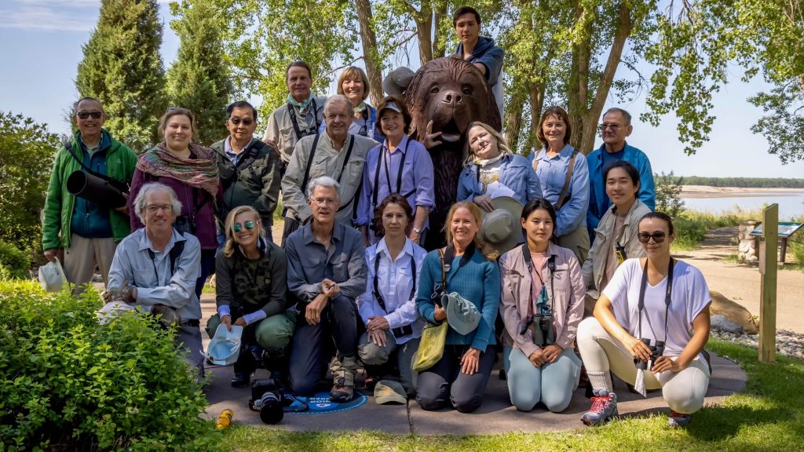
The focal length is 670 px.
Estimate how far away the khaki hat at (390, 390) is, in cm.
456.2
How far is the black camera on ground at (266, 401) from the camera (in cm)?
416.8
